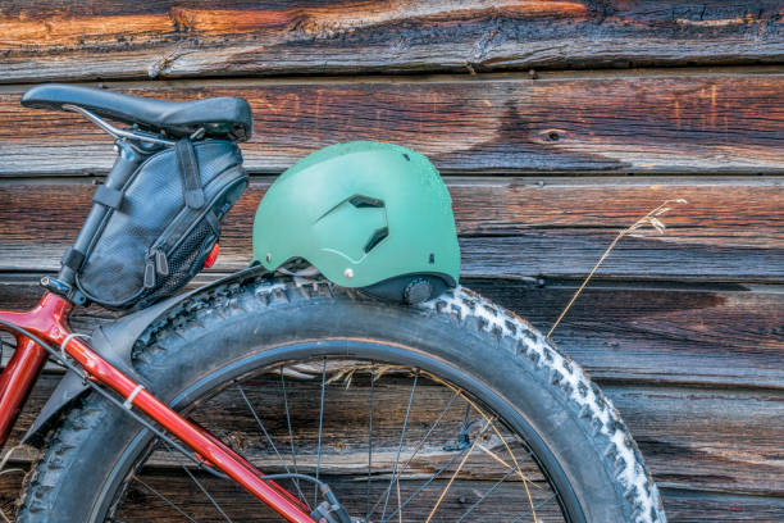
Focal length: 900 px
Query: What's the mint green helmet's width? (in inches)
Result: 9.1
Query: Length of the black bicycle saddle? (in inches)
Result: 10.7
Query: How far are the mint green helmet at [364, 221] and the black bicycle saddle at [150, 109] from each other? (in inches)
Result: 11.4
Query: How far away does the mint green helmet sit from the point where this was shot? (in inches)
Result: 40.8
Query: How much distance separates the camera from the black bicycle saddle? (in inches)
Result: 42.0
